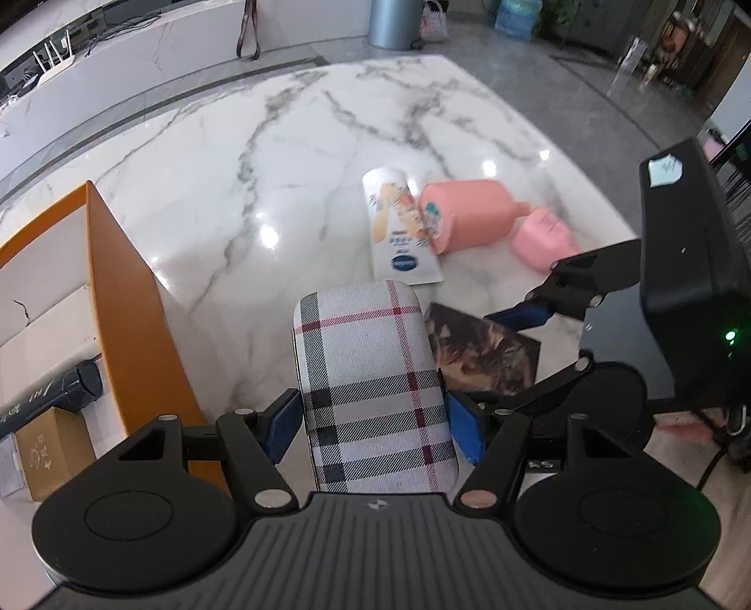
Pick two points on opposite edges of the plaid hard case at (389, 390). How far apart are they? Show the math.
True span ≈ 5.6 cm
Endpoints: (304, 406), (439, 381)
Apparent span = √((439 - 304)² + (406 - 381)²) = 137 px
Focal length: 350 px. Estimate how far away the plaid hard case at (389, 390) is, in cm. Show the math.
Depth = focal length × true span / apparent span = 350 × 5.6 / 137 = 14.3 cm
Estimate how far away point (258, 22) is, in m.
1.059
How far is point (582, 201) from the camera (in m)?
0.363
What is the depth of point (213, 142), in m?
0.342
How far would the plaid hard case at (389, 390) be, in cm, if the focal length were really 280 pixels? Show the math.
Depth = focal length × true span / apparent span = 280 × 5.6 / 137 = 11.4 cm
